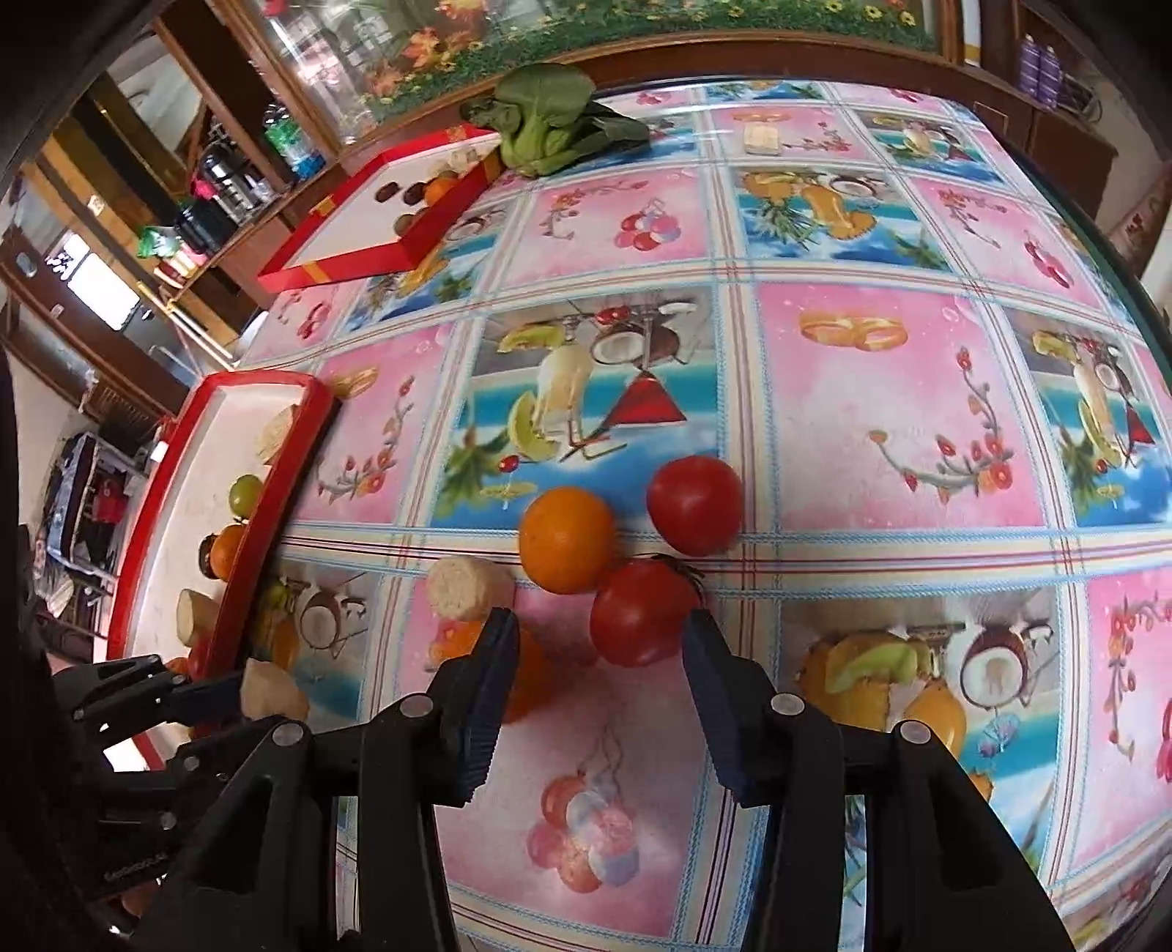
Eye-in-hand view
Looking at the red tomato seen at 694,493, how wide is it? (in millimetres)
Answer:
roughly 30 millimetres
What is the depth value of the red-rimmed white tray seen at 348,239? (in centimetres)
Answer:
Roughly 35.8 centimetres from the viewpoint.
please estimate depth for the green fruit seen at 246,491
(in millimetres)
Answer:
Looks like 213 millimetres.
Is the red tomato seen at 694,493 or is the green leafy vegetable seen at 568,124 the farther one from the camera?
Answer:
The green leafy vegetable is more distant.
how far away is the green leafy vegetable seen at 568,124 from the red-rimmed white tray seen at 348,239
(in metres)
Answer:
That's roughly 0.256 metres.
